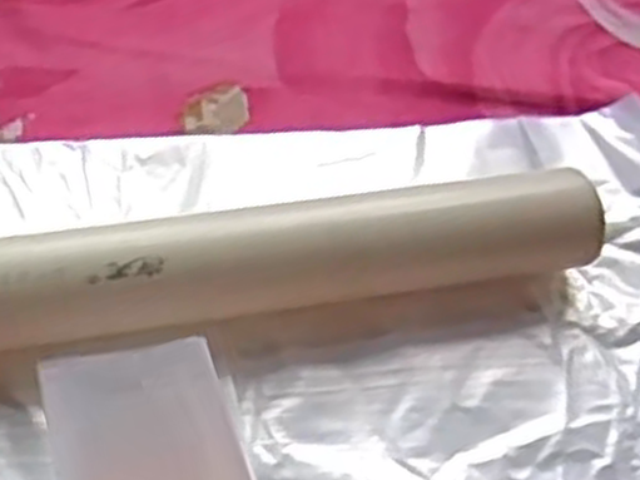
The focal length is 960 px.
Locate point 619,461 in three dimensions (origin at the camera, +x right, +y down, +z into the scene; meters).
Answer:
(0.102, 0.076, 0.362)

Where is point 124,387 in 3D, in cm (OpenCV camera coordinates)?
(-5.7, 4.3, 27.6)

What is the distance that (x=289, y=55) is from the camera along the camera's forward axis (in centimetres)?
44.5

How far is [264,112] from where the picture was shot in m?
0.42

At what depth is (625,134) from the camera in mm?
423

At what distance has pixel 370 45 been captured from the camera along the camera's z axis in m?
0.46

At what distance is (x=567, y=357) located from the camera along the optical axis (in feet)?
1.24

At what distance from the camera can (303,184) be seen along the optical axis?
0.39 meters

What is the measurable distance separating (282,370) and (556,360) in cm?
10.3

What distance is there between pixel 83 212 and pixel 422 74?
176 millimetres

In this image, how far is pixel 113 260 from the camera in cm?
31.9

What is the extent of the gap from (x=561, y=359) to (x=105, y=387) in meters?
0.18

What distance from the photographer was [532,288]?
0.40m

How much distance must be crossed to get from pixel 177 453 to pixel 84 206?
125mm

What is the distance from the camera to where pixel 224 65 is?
1.421 feet

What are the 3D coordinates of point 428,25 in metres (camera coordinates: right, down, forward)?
(0.051, -0.103, 0.468)

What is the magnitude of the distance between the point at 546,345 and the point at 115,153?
0.18 metres

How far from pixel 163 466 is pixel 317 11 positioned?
0.26 meters
